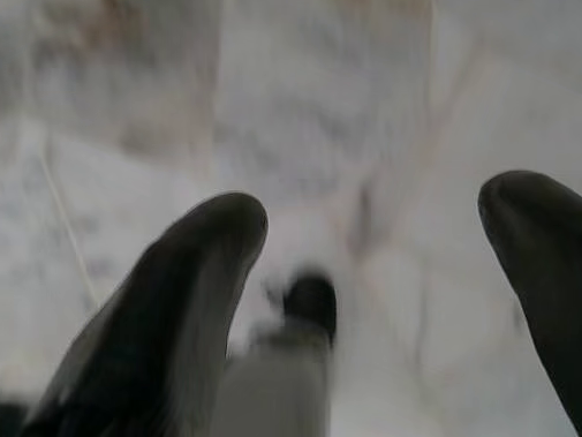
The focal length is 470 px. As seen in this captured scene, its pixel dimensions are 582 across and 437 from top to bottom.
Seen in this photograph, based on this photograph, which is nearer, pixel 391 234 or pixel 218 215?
pixel 218 215

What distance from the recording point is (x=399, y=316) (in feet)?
2.158

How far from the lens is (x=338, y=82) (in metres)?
0.673

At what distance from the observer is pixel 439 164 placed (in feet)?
2.142

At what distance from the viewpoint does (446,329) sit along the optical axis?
0.650 meters

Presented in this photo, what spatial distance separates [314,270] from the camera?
0.671 m

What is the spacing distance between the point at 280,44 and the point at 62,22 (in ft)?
1.211

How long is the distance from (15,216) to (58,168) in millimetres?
101

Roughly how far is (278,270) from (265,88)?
0.886ft

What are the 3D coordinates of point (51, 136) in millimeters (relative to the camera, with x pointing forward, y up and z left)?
(727, 129, 378)

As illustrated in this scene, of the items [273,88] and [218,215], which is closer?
[218,215]

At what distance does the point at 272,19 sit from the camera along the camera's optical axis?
68.8cm

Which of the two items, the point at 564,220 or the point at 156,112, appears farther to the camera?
the point at 156,112

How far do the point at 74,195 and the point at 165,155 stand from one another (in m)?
0.157

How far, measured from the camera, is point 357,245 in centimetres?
66.5

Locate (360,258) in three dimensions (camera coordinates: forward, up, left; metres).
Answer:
(0.664, -0.057, -0.098)

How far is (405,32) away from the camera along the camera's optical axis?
0.663 metres

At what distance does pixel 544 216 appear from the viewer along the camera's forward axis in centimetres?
8.2

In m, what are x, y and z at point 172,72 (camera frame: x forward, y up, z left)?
(0.704, 0.225, 0.183)

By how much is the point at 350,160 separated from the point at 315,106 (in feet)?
0.316

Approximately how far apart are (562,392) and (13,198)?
2.672 feet
